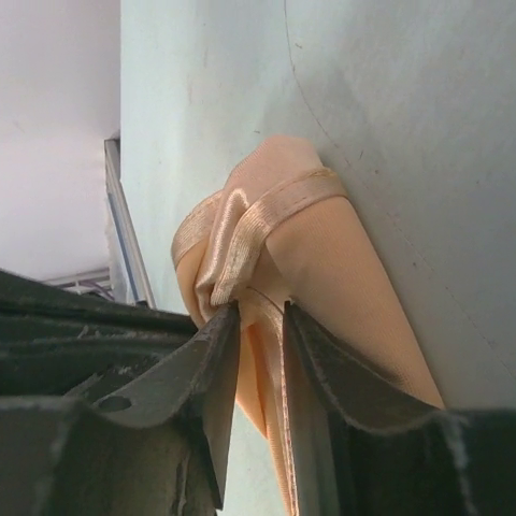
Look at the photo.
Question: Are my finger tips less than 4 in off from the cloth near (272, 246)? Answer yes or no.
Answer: Yes

